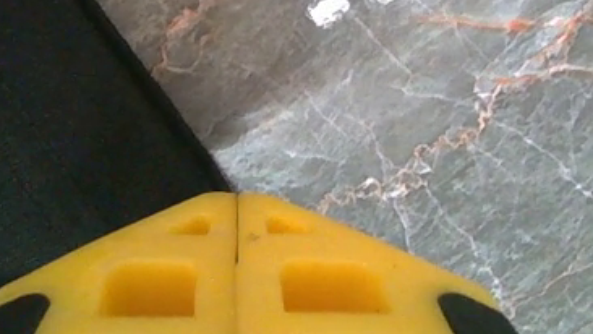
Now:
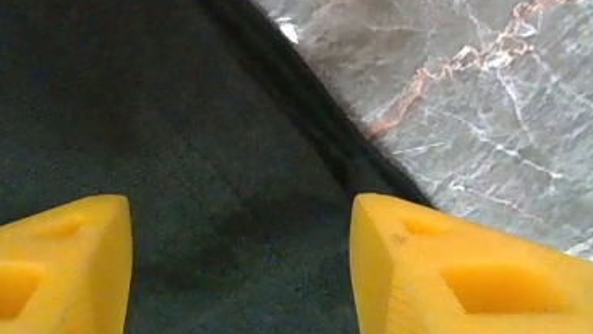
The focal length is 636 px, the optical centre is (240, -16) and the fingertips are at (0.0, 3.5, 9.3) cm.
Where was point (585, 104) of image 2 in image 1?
[464, 236]
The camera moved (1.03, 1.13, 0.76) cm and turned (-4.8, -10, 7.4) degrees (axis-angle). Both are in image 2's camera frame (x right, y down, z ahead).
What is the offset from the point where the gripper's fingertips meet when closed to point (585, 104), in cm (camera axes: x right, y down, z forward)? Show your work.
In image 1: (464, 236)
Lens distortion: small
Corrected for the turn = (464, 236) rotated by (4.8, 10, -7.4) degrees = (620, 155)
Disparity in y = 155 − 104 = 51 px
Pixels from centre = 155 − (-16) = 171 px
Depth = (focal length × move down − pixels from centre × move ahead) / disparity = (636 × 1.13 − 171 × 0.76) / 51 = (718.68 − 129.96) / 51 = 588.72 / 51 = 11.5 cm
Right of the camera = (x − centre x) × depth / focal length = (585 − 240) × 11.5 / 636 = 6.2 cm
Down from the camera = (y − centre y) × depth / focal length = (104 − (-16)) × 11.5 / 636 = 2.2 cm
Offset = (right, down, depth) − fingertips = (6.2, 2.2, 11.5) − (0.0, 3.5, 9.3) = (6.2, -1.3, 2.2) cm
Between the fingers? no
